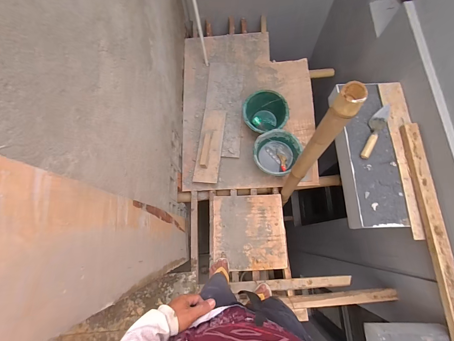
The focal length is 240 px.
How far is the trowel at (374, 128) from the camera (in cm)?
110.9
